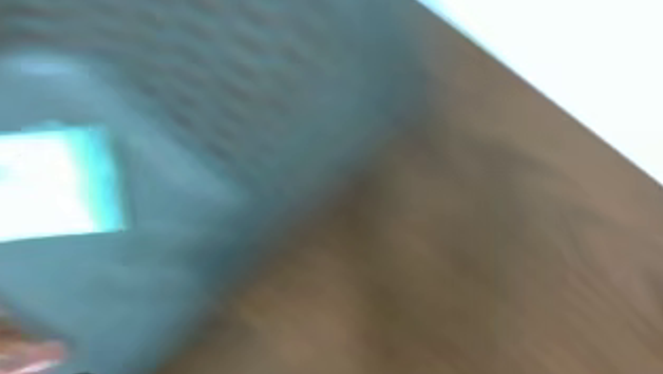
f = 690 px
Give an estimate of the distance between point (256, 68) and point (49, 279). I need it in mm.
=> approx. 188 millimetres
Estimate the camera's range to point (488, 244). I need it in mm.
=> approx. 562 millimetres
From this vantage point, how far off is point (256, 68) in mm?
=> approx. 402 millimetres
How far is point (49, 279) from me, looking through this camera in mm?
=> approx. 454 millimetres
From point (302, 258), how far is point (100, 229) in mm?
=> approx. 142 millimetres
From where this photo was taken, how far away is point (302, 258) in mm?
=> approx. 528 millimetres
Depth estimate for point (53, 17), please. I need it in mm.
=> approx. 496 millimetres
